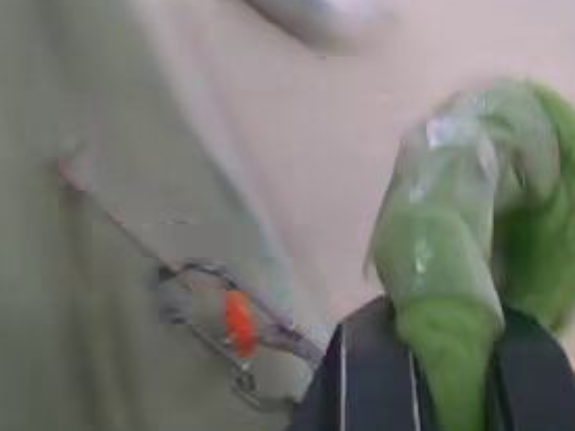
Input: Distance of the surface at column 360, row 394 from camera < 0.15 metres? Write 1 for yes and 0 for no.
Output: 1
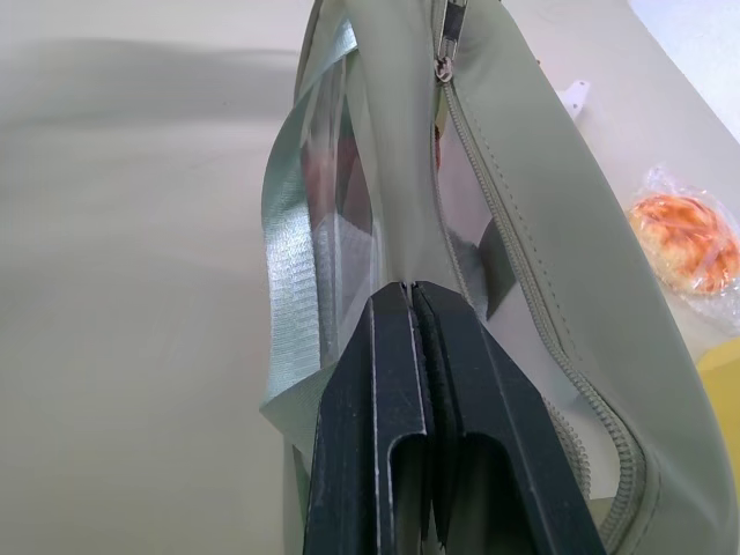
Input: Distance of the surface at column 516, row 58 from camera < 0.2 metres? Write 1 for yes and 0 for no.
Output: 1
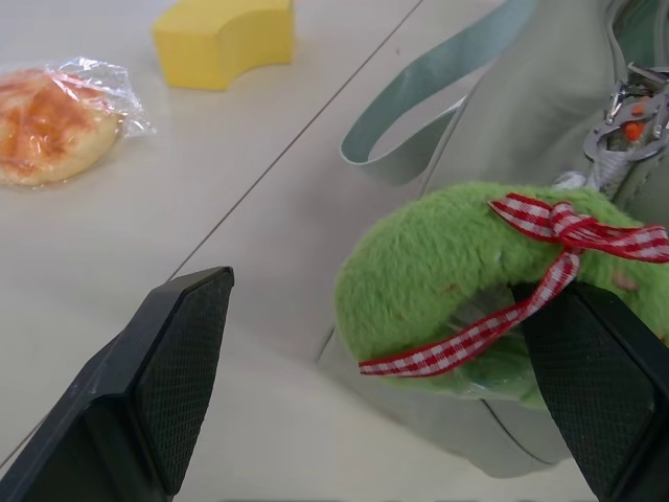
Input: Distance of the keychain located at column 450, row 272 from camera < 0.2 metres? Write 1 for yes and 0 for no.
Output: 1
